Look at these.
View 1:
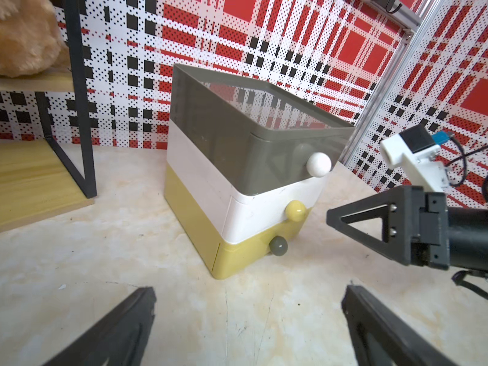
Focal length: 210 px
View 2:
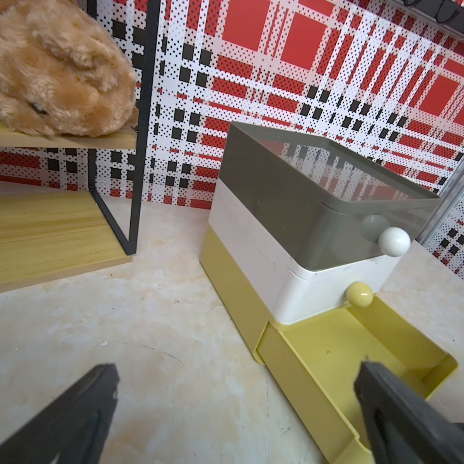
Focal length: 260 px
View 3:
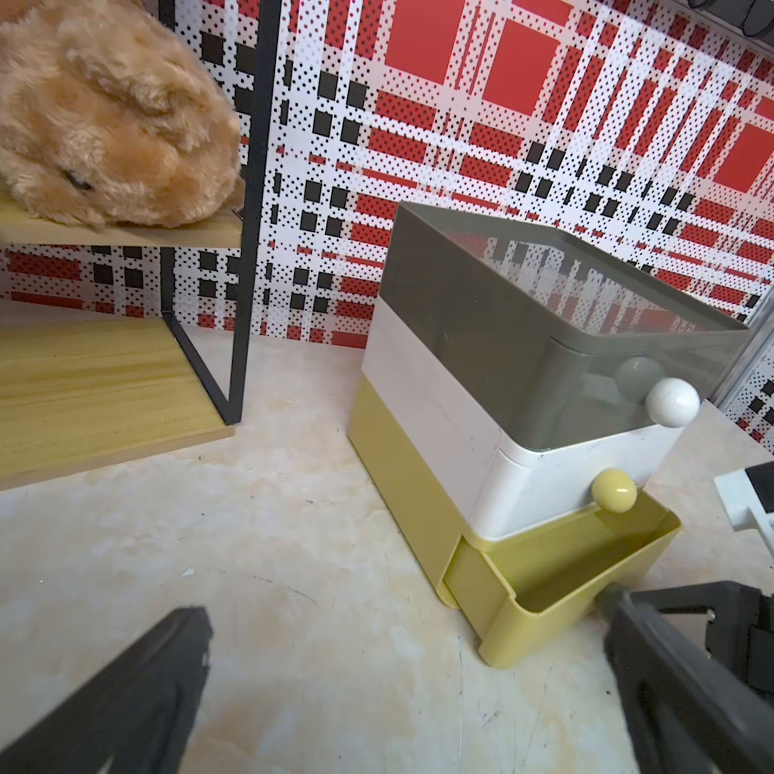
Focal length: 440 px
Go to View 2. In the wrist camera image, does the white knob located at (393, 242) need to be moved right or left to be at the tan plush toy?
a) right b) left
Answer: b
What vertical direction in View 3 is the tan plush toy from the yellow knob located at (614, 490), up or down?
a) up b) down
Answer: a
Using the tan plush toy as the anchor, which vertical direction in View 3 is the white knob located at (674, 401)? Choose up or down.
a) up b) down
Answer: b
